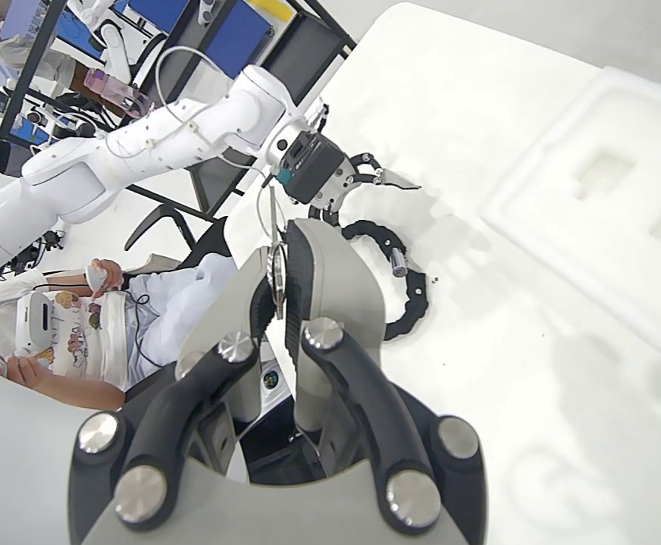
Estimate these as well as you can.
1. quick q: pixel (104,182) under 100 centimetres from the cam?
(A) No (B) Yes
B
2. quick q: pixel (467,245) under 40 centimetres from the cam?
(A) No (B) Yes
A
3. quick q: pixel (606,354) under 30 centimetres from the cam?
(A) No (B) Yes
A
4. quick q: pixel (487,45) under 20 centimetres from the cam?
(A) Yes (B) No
B
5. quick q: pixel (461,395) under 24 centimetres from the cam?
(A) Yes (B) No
B
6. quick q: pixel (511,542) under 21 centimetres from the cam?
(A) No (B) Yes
A
